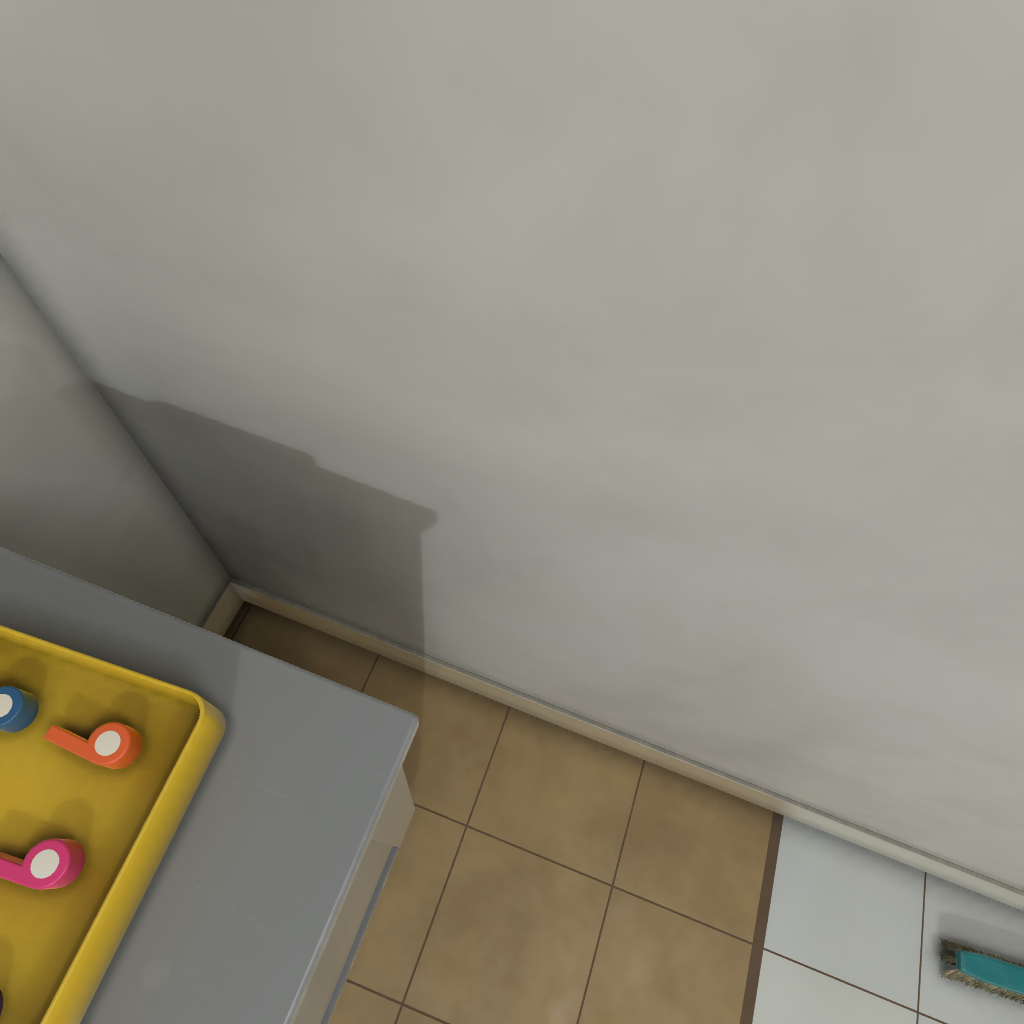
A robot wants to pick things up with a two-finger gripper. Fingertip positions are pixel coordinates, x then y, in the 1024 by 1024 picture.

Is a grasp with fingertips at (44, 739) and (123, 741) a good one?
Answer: No

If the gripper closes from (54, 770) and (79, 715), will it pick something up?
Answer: Yes

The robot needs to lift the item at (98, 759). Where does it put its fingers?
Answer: [[35, 739], [159, 756]]

